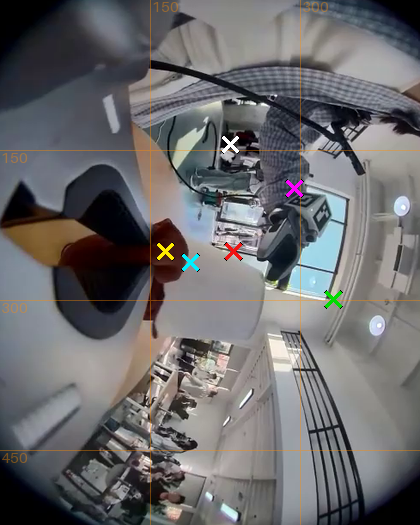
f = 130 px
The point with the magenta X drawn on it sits 23.7 cm from the camera.
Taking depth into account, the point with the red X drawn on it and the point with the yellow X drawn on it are 397.2 cm apart.
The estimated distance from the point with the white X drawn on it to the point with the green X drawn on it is 554.4 cm.
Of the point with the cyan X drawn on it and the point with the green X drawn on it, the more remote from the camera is the point with the green X drawn on it.
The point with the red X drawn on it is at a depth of 398.1 cm.
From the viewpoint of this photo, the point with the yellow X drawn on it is 10.2 cm away.
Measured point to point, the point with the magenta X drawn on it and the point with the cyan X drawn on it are 28.5 cm apart.
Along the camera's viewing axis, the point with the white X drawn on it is 277.4 cm out.
